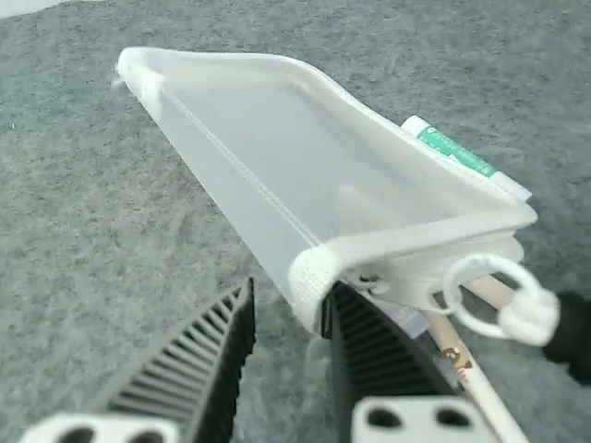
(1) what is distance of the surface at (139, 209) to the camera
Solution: 0.254m
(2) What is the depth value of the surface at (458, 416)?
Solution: 0.070m
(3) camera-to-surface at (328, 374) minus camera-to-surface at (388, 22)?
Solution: -0.189m
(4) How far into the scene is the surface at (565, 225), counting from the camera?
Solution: 0.230m
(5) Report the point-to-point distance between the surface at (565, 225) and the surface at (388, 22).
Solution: 0.232m
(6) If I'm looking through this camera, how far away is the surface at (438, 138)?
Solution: 0.257m
